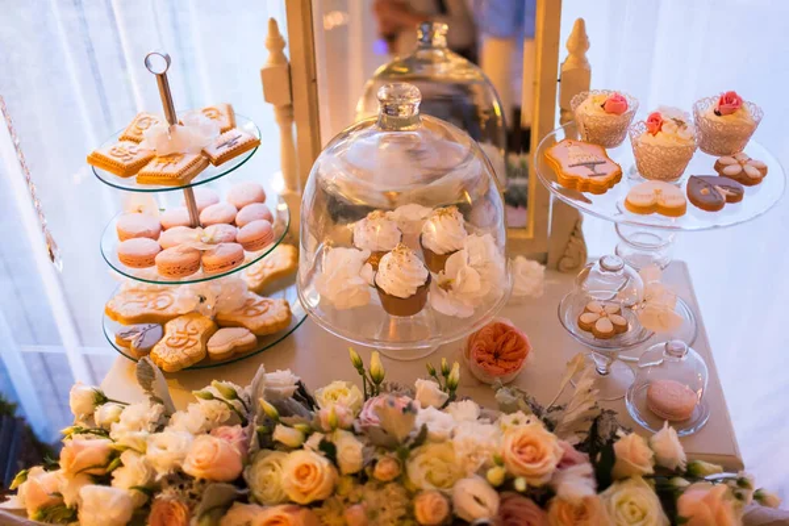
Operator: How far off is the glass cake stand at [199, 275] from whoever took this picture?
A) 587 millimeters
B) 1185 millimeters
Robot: B
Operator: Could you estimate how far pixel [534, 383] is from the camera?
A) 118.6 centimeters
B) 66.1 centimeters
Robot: A
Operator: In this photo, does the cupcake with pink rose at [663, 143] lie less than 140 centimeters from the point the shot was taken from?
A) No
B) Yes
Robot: B
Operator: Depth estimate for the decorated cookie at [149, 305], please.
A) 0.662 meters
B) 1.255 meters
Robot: B
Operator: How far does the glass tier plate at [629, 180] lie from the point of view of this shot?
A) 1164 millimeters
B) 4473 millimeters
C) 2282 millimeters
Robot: A
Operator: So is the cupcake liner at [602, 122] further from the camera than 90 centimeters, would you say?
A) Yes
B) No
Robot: A
